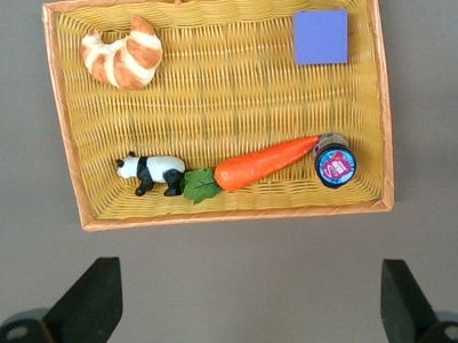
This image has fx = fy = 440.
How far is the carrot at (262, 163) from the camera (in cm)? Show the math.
True span ≈ 12.8 cm
Edges: (216, 179), (312, 148)
Span in pixels = √((312 − 216)² + (179 − 148)²) = 101 px
Distance from the camera = focal length × true span ÷ span in pixels = 440 × 12.8 ÷ 101 = 55.8 cm
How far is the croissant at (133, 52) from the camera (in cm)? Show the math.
True span ≈ 9.5 cm
Edges: (87, 68), (160, 44)
Span in pixels = √((160 − 87)² + (68 − 44)²) = 77 px
Distance from the camera = focal length × true span ÷ span in pixels = 440 × 9.5 ÷ 77 = 54.3 cm
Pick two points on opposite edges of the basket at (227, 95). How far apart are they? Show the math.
True span ≈ 39.3 cm
Edges: (59, 120), (387, 91)
Span in pixels = √((387 − 59)² + (120 − 91)²) = 329 px
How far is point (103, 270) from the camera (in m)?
0.138
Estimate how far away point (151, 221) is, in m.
0.549
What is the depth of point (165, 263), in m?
0.626
